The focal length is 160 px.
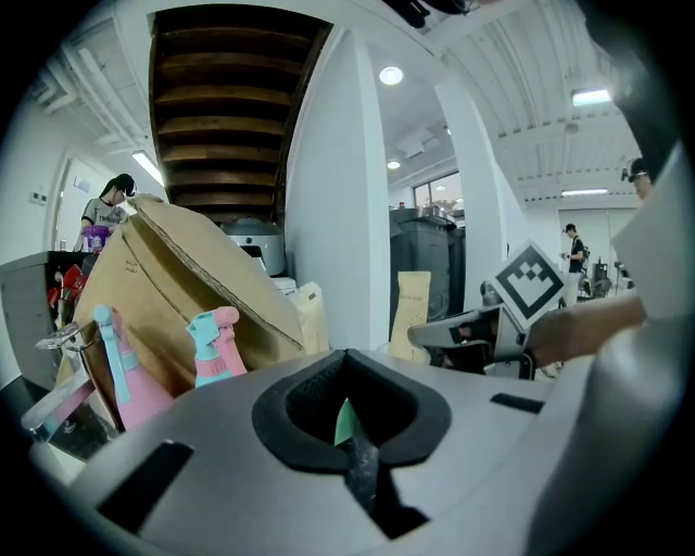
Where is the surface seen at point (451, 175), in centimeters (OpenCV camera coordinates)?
(337.3, -316.9, 427.6)

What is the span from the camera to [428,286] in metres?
0.223

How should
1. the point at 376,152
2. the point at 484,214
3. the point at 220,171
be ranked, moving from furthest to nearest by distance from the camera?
the point at 220,171 → the point at 484,214 → the point at 376,152

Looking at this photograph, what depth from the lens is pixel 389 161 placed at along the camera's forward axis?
488.2 centimetres

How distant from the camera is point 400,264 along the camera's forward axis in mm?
775

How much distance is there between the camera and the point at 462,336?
0.153 meters

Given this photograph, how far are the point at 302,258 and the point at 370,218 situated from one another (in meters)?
0.927

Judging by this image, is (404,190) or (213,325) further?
(404,190)

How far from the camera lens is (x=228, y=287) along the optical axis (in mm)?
143

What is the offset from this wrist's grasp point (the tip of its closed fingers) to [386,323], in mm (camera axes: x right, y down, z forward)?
(142, 134, 485)

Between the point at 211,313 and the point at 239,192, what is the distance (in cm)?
204.0

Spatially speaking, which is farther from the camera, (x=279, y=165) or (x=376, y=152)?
(x=279, y=165)

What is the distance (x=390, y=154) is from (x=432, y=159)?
142.0 cm

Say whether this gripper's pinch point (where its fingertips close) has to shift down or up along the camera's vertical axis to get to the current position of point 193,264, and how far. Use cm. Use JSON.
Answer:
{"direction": "up", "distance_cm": 6.2}

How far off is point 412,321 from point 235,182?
192.7 centimetres

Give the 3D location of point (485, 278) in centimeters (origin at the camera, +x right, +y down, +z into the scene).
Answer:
(88.6, 3.1, 85.5)

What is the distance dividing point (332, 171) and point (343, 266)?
0.498 metres

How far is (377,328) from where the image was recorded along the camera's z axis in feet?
1.898

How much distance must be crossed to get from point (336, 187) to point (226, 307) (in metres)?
0.768

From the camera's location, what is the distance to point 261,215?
6.200 feet

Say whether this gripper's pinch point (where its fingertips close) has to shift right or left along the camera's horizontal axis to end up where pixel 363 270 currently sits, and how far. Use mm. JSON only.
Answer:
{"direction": "right", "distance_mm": 53}

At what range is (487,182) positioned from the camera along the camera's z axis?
76.7 centimetres

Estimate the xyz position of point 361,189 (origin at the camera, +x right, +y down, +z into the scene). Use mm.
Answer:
(54, -310, 561)

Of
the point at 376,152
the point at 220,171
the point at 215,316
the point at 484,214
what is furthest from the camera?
the point at 220,171

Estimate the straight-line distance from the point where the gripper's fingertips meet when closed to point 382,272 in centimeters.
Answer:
48.1

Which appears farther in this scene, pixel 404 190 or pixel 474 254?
pixel 404 190

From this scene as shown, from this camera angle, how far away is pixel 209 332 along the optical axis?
4.10 inches
